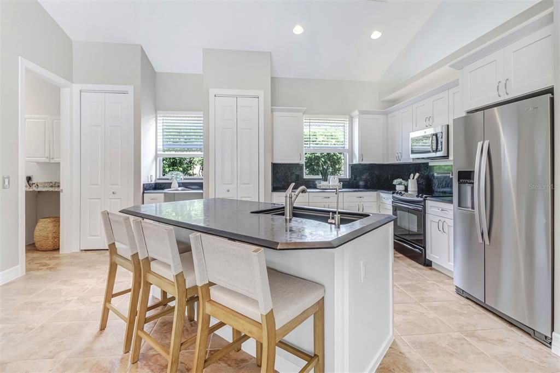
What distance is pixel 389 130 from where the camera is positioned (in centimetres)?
502

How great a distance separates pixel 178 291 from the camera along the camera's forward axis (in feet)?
5.05

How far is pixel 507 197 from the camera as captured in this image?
2.15 m

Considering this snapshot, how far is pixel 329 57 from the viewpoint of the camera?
4.77 metres

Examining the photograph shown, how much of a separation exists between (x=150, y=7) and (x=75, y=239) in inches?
142

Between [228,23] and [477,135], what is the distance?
3.51m

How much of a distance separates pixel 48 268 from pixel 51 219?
1.16 metres

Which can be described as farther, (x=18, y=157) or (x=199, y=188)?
(x=199, y=188)

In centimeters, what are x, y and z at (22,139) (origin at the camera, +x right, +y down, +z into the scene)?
(-317, -58, 333)

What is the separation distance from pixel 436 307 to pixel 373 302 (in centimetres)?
130

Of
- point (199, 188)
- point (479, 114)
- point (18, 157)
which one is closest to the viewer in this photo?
point (479, 114)

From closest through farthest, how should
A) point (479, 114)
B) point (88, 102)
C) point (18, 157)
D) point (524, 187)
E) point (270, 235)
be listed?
point (270, 235) < point (524, 187) < point (479, 114) < point (18, 157) < point (88, 102)

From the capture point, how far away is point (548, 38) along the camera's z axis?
199cm

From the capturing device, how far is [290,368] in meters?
1.63

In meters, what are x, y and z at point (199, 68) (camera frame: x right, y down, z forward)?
(-1.45, -2.13, 4.89)

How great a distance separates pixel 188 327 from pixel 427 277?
2.74 m

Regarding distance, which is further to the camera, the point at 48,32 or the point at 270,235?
the point at 48,32

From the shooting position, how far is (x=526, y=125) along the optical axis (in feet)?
6.61

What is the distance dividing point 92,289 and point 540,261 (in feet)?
13.3

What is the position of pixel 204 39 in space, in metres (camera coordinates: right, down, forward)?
(-1.17, -2.27, 4.16)

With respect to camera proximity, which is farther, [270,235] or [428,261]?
[428,261]

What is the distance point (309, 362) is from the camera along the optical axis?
54.7 inches

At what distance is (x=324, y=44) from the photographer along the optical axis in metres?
4.48
